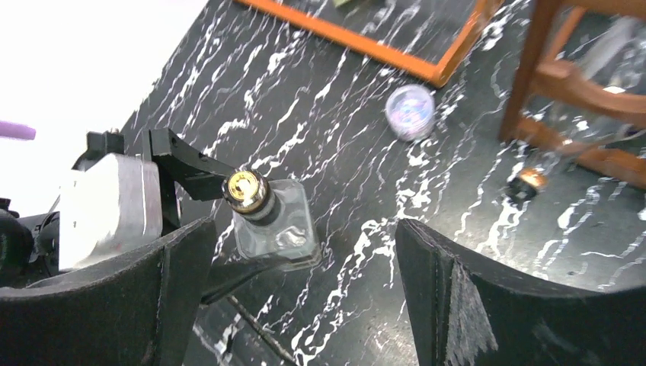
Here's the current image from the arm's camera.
1. Order the point at (222,23) and the point at (299,210) by distance to the camera: which is closest?
The point at (299,210), by the look of it.
2. What's the z-distance of the point at (392,143) from the camera?
That's 468 mm.
3. Depth to the point at (262,33), please.
The camera is 618 mm from the point at (262,33).
